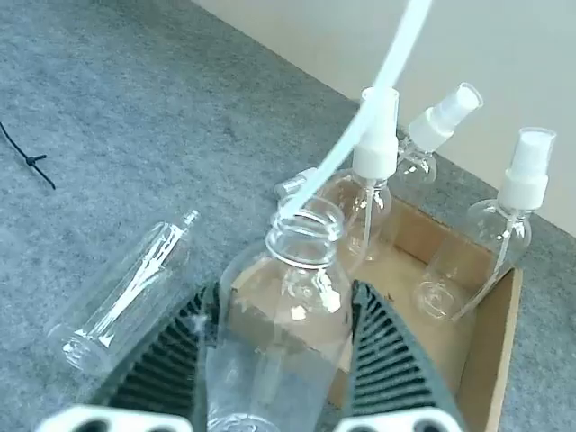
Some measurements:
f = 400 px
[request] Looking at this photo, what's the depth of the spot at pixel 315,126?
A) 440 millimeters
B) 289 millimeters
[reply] A
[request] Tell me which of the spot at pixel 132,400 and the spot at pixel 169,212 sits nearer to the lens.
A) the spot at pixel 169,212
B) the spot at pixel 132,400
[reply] B
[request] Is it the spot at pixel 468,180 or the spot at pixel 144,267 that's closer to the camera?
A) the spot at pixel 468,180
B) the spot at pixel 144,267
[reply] B
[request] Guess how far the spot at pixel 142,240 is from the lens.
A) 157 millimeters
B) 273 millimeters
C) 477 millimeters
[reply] B
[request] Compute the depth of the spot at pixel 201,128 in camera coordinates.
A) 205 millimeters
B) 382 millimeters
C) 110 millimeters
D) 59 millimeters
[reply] B
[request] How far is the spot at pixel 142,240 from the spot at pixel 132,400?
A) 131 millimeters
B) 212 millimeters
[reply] B
